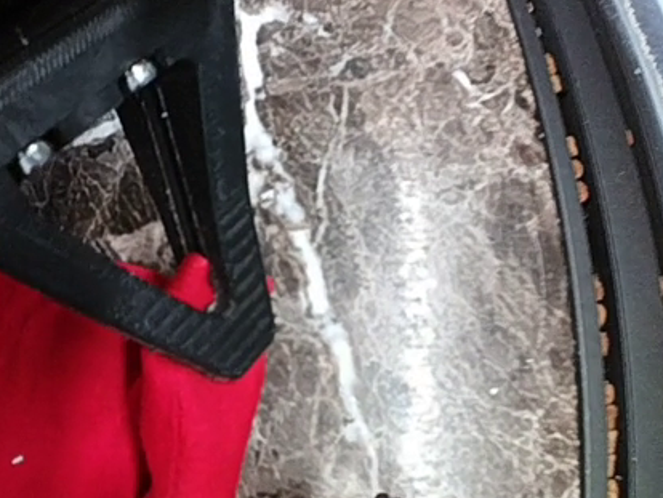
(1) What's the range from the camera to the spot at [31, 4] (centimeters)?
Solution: 6.1 cm
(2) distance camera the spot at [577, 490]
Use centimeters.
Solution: 13.7 cm
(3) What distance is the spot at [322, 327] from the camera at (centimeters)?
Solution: 14.2 cm
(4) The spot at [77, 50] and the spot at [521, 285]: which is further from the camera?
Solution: the spot at [521, 285]
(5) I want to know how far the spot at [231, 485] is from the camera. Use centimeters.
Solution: 10.9 cm
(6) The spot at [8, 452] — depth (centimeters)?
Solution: 11.0 cm
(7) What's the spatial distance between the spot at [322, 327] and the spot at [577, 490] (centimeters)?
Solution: 8.8 cm
